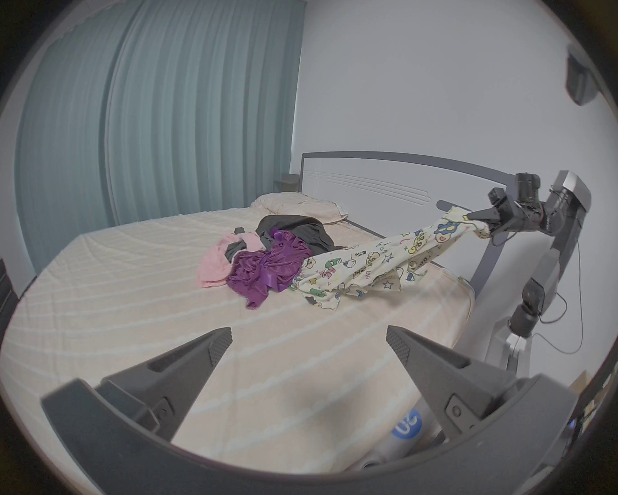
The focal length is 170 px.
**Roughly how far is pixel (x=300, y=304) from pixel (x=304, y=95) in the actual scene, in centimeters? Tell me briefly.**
Straight line: 175.8 cm.

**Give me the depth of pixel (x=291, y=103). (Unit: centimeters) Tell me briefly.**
Approximately 136.6 cm.

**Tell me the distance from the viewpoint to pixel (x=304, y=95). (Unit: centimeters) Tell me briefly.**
Roughly 122.6 cm.

